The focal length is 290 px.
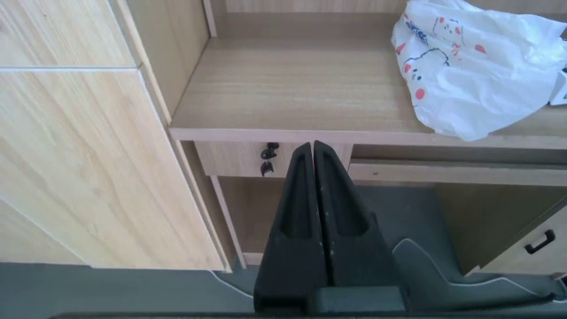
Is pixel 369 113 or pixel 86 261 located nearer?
pixel 369 113

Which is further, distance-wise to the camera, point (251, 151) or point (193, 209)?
point (193, 209)

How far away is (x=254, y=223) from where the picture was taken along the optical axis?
99.0cm

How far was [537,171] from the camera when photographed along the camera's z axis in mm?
548

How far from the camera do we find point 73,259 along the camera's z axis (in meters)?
0.900

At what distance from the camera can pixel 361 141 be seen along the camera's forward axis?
48.4cm

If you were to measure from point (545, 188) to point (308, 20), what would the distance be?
27.20 inches

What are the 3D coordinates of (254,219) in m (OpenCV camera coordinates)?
(-0.097, 0.169, 0.996)

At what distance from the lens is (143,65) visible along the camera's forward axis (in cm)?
41.0

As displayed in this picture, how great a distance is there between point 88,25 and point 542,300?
1.365 metres

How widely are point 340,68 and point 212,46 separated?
286mm

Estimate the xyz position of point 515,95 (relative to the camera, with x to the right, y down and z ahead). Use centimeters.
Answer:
(29.6, -9.5, 38.0)

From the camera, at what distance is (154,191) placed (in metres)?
0.617

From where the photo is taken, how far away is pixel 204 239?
77.8 centimetres

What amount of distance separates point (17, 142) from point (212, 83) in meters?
0.350

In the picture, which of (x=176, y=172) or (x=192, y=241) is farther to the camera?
(x=192, y=241)

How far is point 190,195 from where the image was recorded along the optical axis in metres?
0.625

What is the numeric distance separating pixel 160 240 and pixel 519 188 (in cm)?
95.0

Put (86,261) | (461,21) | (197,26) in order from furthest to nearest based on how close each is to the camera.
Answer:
1. (86,261)
2. (197,26)
3. (461,21)

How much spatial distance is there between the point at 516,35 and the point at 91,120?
1.992 feet

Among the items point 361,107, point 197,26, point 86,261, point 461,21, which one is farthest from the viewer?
point 86,261

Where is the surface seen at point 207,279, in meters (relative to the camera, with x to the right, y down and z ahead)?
(-0.250, 0.364, 0.981)

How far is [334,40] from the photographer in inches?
26.07
